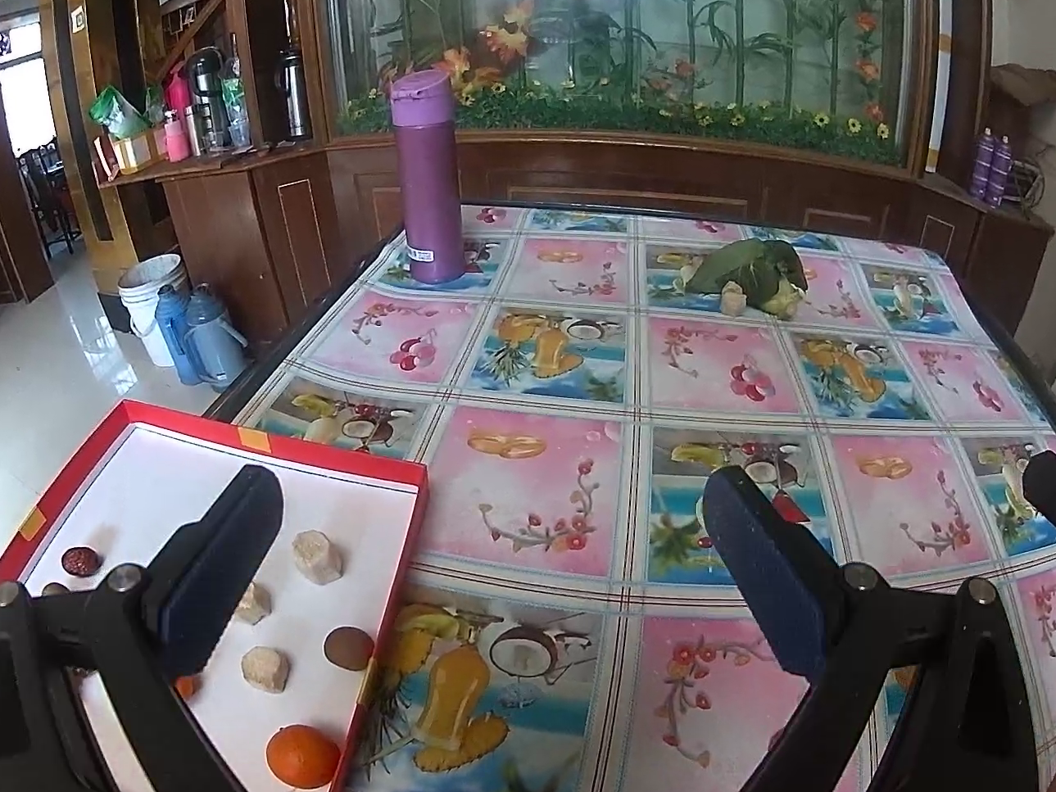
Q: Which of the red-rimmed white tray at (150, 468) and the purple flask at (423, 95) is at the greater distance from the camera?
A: the purple flask
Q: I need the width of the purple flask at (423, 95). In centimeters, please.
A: about 5.9 cm
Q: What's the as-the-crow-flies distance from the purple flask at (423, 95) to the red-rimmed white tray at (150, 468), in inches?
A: about 15.7 in
